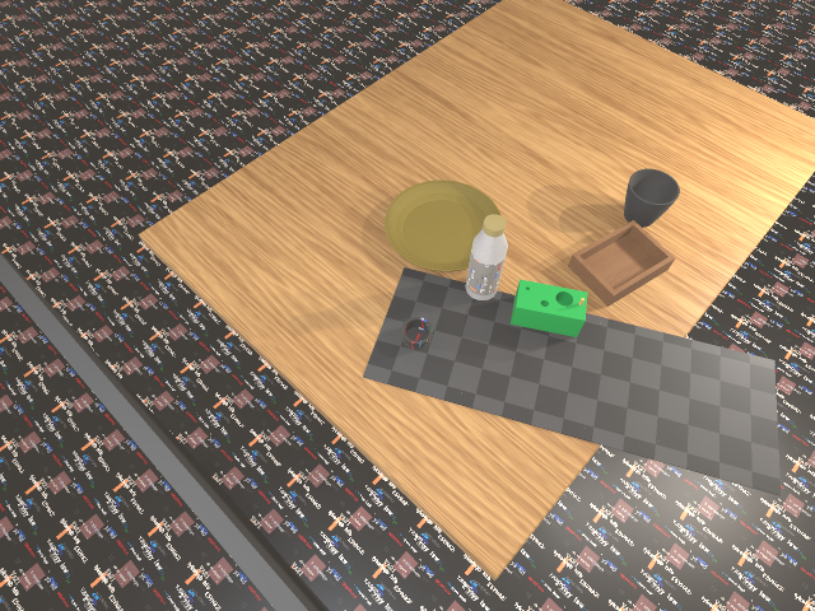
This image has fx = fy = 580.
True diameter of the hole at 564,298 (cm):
2.5 cm
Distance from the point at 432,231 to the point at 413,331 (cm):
20.0 cm
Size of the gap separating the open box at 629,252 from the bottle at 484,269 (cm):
12.6 cm
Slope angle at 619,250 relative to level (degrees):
1 deg
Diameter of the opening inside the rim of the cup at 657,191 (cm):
7.6 cm
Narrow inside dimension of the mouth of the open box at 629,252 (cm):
7.8 cm
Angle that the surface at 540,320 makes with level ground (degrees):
90 deg
